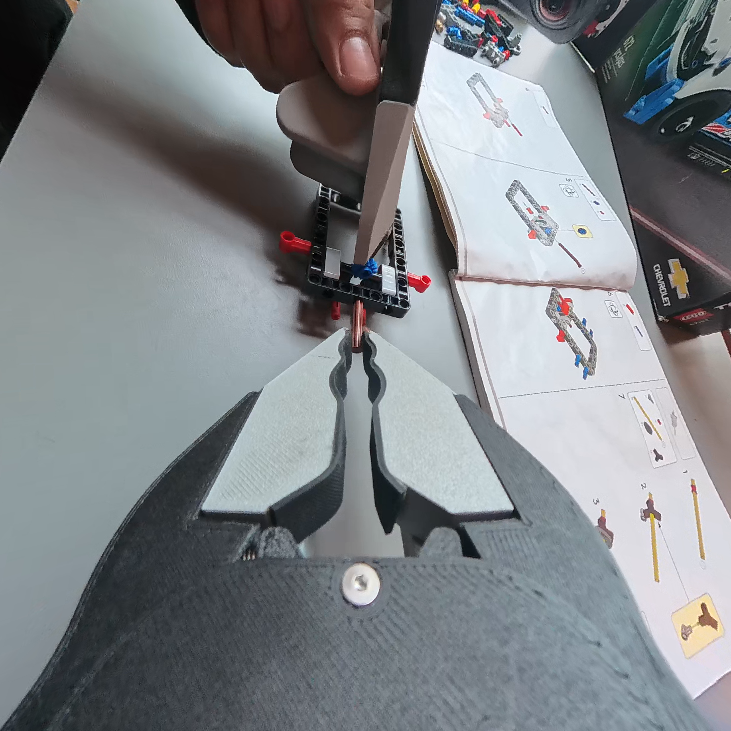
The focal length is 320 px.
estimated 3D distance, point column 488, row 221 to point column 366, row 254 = 14 centimeters
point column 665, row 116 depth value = 34 centimeters
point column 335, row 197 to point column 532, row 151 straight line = 24 centimeters
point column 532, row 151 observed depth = 31 centimeters
